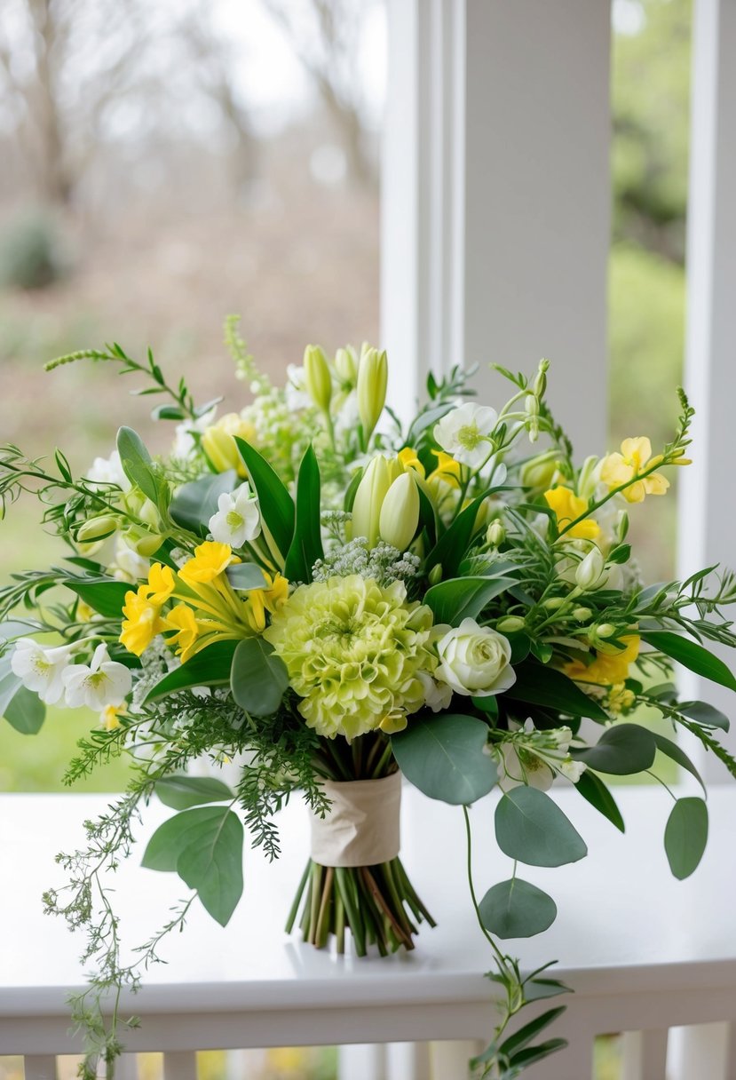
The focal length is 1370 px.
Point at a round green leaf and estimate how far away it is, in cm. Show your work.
Location: (446, 758)
Endpoints: (399, 731), (494, 783)
Apparent size = √((494 - 399)² + (783 - 731)²) = 108 px
Actual size ≈ 6.1 cm
Distance = focal length × actual size / apparent size = 1370 × 6.1 / 108 = 77.4 cm
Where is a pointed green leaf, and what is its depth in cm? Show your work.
Location: (305, 521)
Endpoints: (301, 580), (311, 446)
Apparent size = √((311 - 301)² + (580 - 446)²) = 134 px
Actual size ≈ 8.1 cm
Distance = focal length × actual size / apparent size = 1370 × 8.1 / 134 = 82.8 cm
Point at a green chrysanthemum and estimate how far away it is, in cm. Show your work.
Location: (354, 655)
Endpoints: (306, 585), (401, 724)
Apparent size = √((401 - 306)² + (724 - 585)²) = 168 px
Actual size ≈ 9.6 cm
Distance = focal length × actual size / apparent size = 1370 × 9.6 / 168 = 78.3 cm
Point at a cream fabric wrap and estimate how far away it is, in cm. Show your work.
Location: (359, 823)
Endpoints: (321, 865), (400, 774)
Apparent size = √((400 - 321)² + (865 - 774)²) = 121 px
Actual size ≈ 7.8 cm
Distance = focal length × actual size / apparent size = 1370 × 7.8 / 121 = 88.3 cm
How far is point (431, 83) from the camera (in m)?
1.183
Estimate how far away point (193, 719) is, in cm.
81.3
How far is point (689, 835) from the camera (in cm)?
87.2
